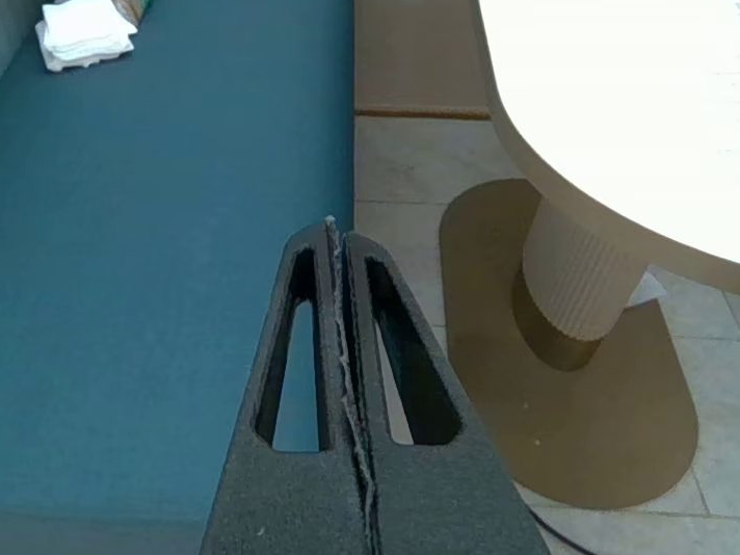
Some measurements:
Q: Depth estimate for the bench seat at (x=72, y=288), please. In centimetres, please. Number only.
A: 64.7
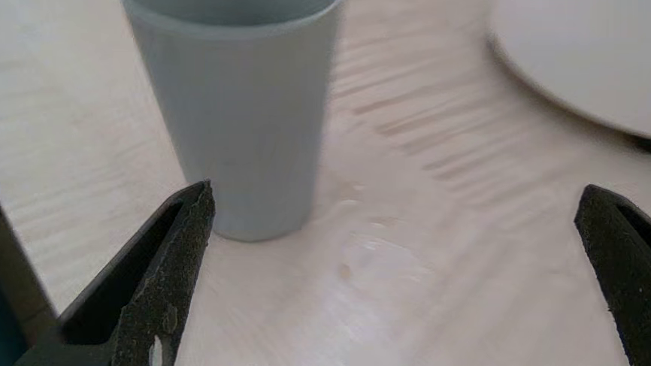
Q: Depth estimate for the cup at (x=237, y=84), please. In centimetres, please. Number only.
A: 16.5
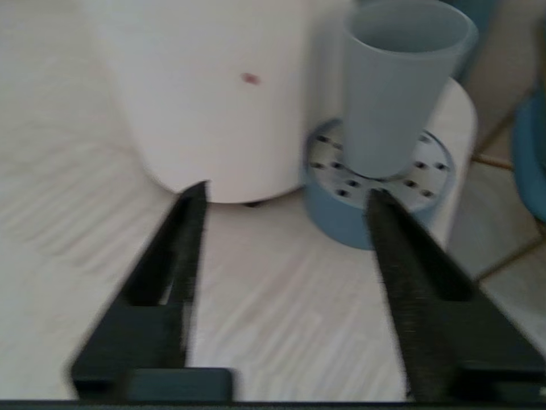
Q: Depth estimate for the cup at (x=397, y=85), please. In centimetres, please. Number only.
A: 23.0
